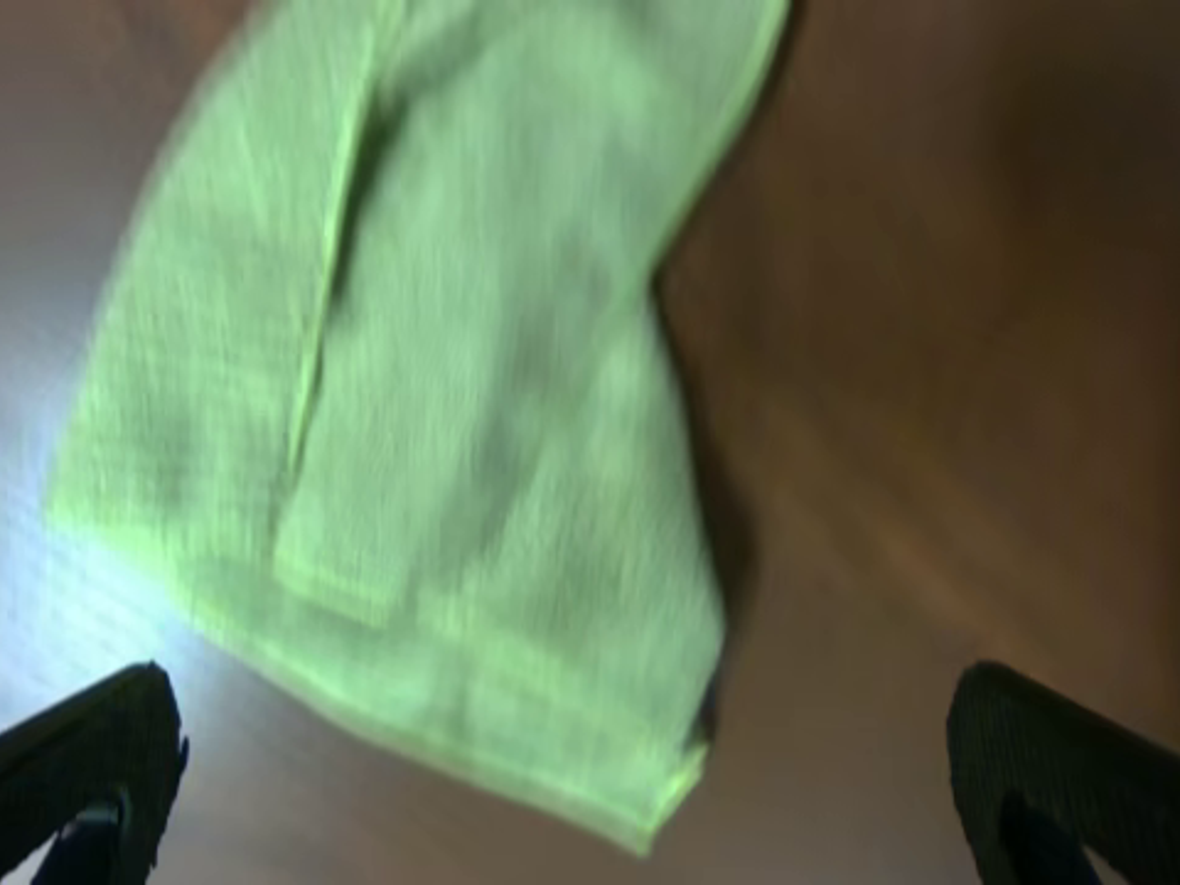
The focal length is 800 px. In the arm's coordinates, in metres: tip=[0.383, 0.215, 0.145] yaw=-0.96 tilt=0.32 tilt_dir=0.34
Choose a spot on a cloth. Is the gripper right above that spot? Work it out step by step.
Cloth: pixel (374, 451)
Spot straight below the gripper: (511, 503)
Error right in the image ≈ -0.037 m
Error up in the image ≈ 0.017 m
Image right, in the arm's axes = (cos(yaw), sin(yaw)) = (cos(-0.96), sin(-0.96)) = (0.574, -0.819)
Image up, in the arm's axes = (-sin(yaw), cos(yaw)) = (0.819, 0.574)
Move = error right × image right + error up × image up = -0.037 × (0.574, -0.819) + 0.017 × (0.819, 0.574) = (-0.007, 0.040) m
Target = tip + move = (0.383, 0.215) + (-0.007, 0.040) = (0.376, 0.255) m
Length of the move = √((-0.007)² + 0.040²) = 0.041 m
Lined up (within 0.02 m)? 0.041 ≥ 0.02, so no
